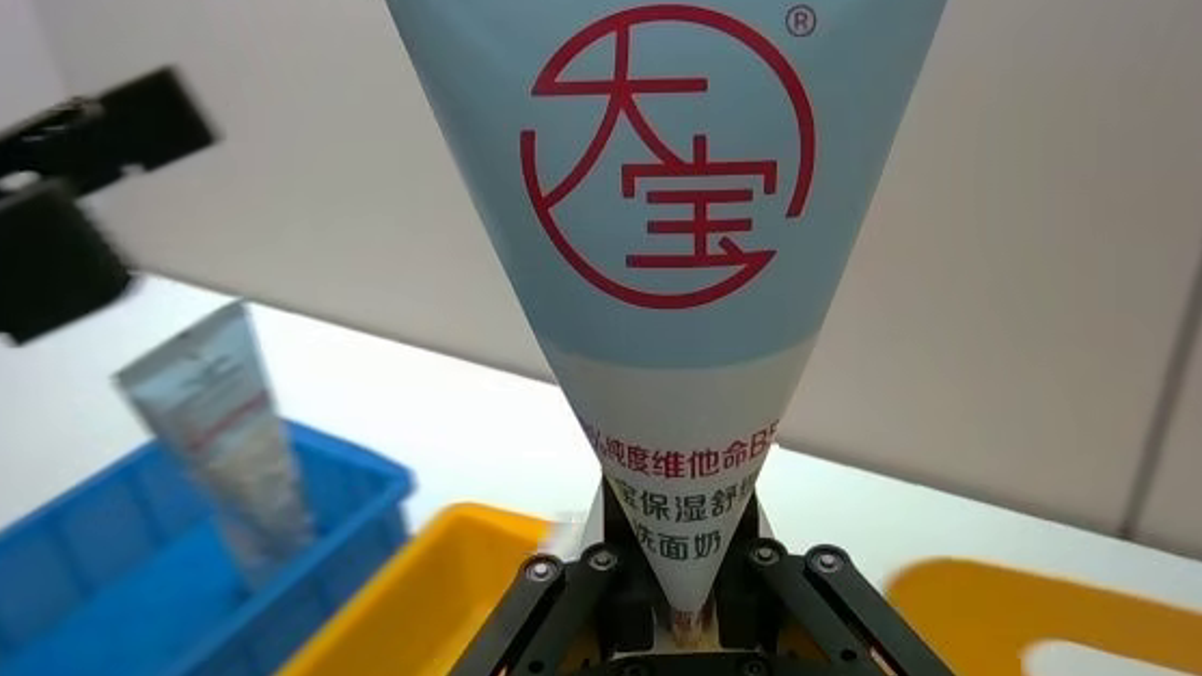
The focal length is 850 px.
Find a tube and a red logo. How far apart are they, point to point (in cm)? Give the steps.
Tube: at (667, 39), depth ≈ 9.5 cm
Red logo: at (700, 262), depth ≈ 10.8 cm
Offset across the image ≈ 2.4 cm
Depth offset = 10.8 − 9.5 = 1.3 cm
Total distance = √(offset across the image² + depth offset²) = √(2.4² + 1.3²) = 2.7 cm
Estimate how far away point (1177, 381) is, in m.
0.44
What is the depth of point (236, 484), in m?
0.43
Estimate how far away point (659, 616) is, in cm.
15.3
